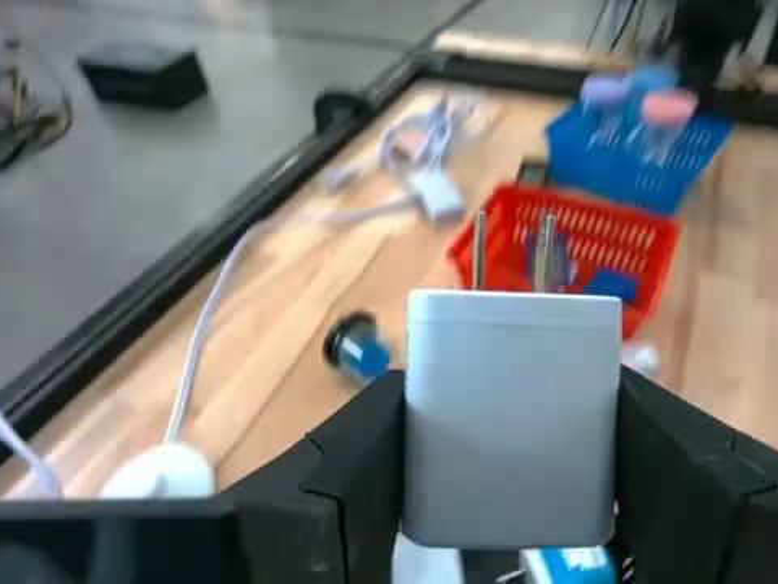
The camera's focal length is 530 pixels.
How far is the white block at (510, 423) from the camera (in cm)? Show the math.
True size ~ 4.4 cm
Endpoints: (507, 548), (515, 292)
Size in the image = sqrt((515 - 507)**2 + (548 - 292)**2) = 256 px
Depth = focal length * true size / size in the image = 530 * 4.4 / 256 = 9.1 cm
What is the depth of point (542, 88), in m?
0.69
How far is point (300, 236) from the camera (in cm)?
50.7
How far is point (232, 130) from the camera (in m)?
2.48
